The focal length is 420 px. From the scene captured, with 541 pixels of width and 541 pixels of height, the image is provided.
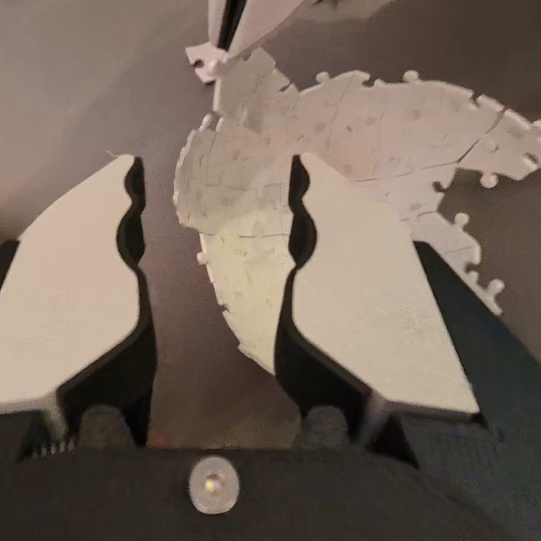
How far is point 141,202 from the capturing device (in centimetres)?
9.8

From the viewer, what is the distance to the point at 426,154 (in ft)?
0.615

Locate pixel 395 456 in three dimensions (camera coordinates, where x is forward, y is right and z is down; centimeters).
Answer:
(6.7, 1.6, 2.4)

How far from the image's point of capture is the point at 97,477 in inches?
2.08

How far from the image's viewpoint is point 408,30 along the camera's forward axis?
0.235 meters

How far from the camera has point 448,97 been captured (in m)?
0.169

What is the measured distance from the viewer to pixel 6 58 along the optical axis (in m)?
0.211

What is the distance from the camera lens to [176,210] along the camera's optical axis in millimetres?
96

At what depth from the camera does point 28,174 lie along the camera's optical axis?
220mm

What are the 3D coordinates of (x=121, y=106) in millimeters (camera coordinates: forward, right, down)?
(222, -87, -96)

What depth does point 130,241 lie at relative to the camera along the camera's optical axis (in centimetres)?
8.7

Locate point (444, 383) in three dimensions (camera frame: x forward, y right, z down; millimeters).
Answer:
(72, 25, 15)
